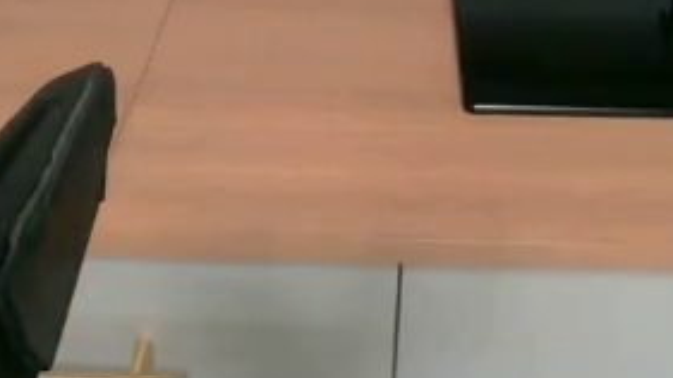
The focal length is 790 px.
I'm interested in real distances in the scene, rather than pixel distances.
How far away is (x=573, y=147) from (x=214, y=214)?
0.205 metres

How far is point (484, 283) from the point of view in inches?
17.46

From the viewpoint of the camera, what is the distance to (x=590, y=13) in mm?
523

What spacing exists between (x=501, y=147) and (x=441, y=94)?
0.053m

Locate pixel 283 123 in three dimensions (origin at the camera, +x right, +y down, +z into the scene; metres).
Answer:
(-0.030, -0.039, 0.454)

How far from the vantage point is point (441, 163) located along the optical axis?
43.5 cm

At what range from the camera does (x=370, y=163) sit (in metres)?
0.435

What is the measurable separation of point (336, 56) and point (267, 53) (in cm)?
4.5

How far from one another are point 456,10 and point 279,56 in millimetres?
127

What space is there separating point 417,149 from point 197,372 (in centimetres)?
21.6

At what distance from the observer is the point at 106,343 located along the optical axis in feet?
1.640

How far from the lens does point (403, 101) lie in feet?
1.533

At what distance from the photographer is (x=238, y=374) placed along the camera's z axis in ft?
1.755

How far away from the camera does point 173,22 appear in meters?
0.523

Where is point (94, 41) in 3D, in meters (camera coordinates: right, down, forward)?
(-0.158, -0.097, 0.508)

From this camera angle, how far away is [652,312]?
1.536 feet

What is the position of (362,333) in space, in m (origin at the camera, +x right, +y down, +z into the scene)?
(0.017, 0.088, 0.494)
